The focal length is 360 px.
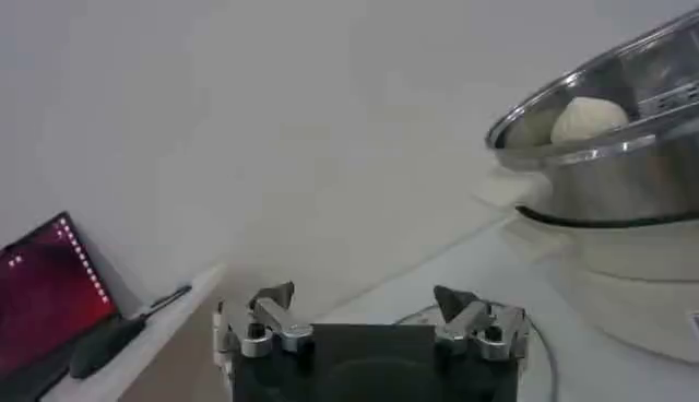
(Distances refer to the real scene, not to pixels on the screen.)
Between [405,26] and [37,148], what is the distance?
0.74 meters

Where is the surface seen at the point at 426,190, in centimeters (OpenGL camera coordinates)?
(15.1, 2.1, -68.3)

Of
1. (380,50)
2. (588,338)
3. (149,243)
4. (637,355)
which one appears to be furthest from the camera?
(149,243)

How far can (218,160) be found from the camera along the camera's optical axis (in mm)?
690

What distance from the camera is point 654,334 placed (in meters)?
0.30

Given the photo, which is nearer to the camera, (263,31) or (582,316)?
(582,316)

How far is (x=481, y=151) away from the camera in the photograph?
659 mm

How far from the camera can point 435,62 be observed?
0.62 m

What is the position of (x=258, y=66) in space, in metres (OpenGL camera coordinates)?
(-0.158, 0.242, -0.642)

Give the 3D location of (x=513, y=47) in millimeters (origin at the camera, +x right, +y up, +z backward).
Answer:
(282, 260, -605)

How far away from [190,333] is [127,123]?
45.5 cm

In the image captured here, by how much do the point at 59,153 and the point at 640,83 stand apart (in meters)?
0.96

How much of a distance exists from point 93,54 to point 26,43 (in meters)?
0.12

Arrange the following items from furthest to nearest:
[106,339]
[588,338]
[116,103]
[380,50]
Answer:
1. [116,103]
2. [380,50]
3. [106,339]
4. [588,338]

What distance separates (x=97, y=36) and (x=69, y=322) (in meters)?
0.57

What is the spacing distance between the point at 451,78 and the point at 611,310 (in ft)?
1.44

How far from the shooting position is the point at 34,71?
2.202 feet

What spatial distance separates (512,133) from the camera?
16.93 inches

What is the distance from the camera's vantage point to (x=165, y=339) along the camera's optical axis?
0.48 metres

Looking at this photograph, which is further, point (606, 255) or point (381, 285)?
point (381, 285)

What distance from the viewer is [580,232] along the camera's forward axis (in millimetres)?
288

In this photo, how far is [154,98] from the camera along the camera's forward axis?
66.8 centimetres

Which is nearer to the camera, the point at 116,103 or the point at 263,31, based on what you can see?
the point at 263,31
